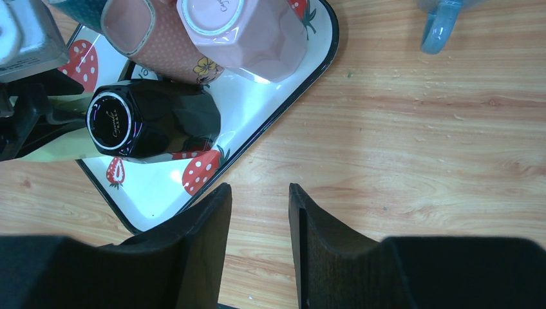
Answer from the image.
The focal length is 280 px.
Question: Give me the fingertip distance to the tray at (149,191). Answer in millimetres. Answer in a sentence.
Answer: The distance from the fingertips to the tray at (149,191) is 261 millimetres.

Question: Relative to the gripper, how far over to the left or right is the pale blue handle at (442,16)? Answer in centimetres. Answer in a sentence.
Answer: Measured left/right from the fingertips, the pale blue handle at (442,16) sits 12.0 centimetres to the right.

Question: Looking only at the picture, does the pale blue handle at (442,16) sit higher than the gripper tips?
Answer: Yes.

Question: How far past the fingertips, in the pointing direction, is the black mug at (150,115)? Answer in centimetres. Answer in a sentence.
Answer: Measured along the approach axis, the fingertips are short of the black mug at (150,115) by 8.7 centimetres.

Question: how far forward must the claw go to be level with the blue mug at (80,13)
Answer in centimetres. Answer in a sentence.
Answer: The remaining forward travel before the fingers are even with the blue mug at (80,13) is 17.1 centimetres.

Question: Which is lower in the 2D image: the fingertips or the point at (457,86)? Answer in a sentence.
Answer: The fingertips are lower in the 2D image.

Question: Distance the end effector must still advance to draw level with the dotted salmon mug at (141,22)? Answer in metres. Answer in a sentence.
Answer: The dotted salmon mug at (141,22) lies ahead of the gripper tips, along the gripper axis, by 0.132 metres.

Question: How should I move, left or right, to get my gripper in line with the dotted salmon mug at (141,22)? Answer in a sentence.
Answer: With the gripper as reference, the dotted salmon mug at (141,22) sits to the left.

